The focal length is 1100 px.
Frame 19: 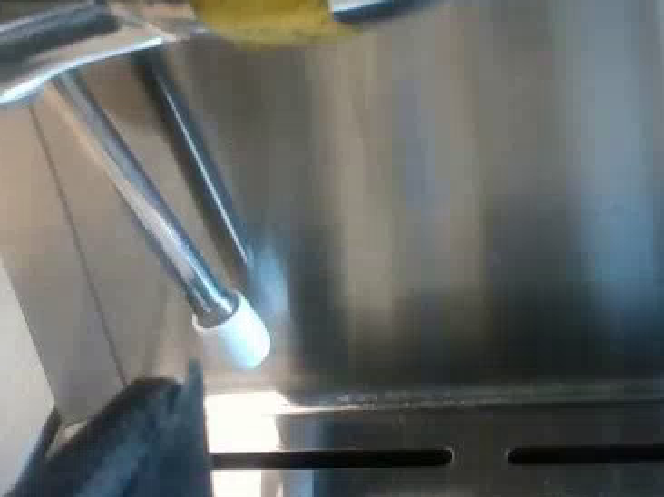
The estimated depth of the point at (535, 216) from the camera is 231 mm.
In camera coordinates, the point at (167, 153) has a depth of 233 mm.
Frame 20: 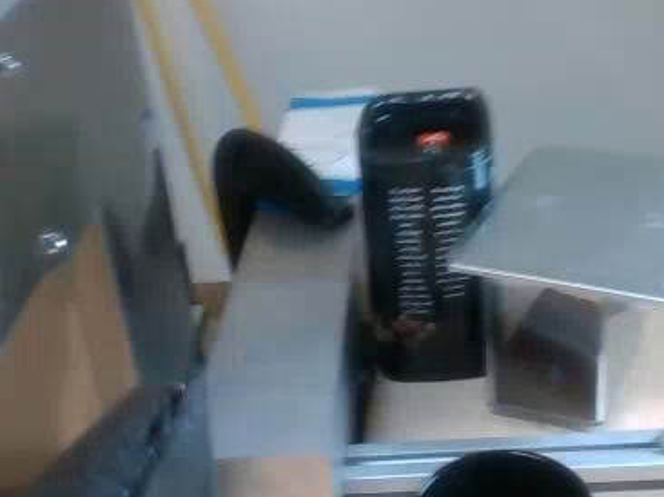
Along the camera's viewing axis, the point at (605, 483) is 592 mm out.
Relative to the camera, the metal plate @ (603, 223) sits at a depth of 636 mm.
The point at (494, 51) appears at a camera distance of 1079 mm.
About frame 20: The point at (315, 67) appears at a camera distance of 1114 mm.
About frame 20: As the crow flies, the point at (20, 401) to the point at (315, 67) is 632 mm.
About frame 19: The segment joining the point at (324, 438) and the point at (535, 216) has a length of 71 mm.
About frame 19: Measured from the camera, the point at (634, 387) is 245 mm away.
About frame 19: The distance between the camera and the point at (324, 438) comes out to 255 mm.
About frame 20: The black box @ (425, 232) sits 665 mm from the camera.
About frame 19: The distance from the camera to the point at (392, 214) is 236 mm.
